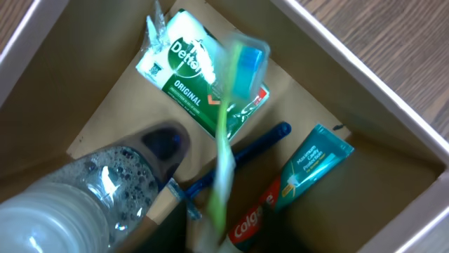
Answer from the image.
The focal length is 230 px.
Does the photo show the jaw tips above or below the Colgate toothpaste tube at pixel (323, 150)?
The jaw tips appear below the Colgate toothpaste tube at pixel (323, 150) in the photo.

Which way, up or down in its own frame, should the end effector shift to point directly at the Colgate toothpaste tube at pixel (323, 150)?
It's down.

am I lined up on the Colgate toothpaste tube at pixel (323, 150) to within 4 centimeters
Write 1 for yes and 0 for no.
0

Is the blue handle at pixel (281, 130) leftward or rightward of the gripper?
Pretty sure it's right.

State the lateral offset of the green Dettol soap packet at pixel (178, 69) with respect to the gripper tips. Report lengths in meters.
It comes to 0.032 meters to the left.

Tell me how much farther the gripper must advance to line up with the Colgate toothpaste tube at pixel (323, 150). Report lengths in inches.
It's 3.3 inches.

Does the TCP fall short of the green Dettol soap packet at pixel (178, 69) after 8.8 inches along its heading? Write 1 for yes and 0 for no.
0

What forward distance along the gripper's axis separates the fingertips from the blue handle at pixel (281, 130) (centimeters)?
Around 10.2 centimeters to go.

